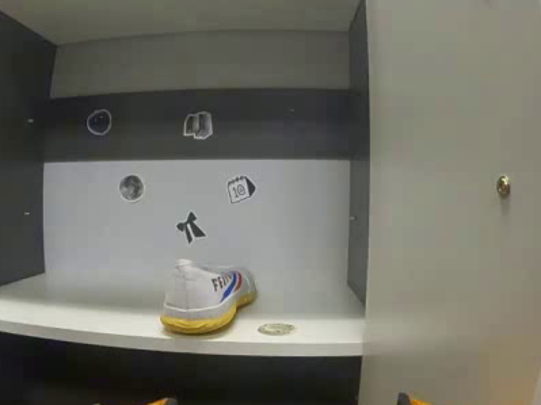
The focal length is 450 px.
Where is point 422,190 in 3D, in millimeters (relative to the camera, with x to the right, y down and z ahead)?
(85, -8, 231)

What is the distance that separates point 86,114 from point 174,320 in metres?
0.435

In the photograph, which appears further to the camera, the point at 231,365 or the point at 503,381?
the point at 231,365

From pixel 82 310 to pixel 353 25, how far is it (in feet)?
1.821

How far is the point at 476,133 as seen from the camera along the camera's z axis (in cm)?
16.5

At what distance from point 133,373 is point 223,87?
51.3 cm

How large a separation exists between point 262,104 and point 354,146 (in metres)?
0.155

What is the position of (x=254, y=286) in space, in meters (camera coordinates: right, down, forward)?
(-0.020, 0.118, 0.525)

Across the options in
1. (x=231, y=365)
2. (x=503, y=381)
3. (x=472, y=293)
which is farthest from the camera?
(x=231, y=365)

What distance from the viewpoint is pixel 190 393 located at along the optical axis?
1.836 ft

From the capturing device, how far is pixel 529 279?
12.1cm

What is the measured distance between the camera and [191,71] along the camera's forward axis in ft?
2.076

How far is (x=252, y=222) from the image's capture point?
636mm

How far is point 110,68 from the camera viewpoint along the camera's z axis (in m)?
0.635

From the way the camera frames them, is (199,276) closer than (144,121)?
Yes

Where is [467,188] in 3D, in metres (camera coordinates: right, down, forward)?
(0.085, -0.007, 0.174)

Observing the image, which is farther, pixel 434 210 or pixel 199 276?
pixel 199 276

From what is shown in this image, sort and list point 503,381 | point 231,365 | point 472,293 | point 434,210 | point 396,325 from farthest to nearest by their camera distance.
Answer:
1. point 231,365
2. point 396,325
3. point 434,210
4. point 472,293
5. point 503,381

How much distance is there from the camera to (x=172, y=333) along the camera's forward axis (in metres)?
0.387

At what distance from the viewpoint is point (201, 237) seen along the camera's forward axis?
0.637 metres

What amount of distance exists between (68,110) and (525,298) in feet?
2.266

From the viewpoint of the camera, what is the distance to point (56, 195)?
2.094ft

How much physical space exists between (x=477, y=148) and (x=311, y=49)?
526 millimetres
